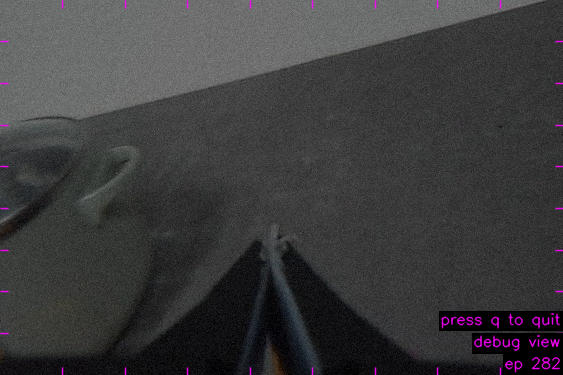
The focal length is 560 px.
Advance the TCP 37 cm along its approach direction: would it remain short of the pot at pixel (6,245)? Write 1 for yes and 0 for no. 0
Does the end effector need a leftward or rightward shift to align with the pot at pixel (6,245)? Left
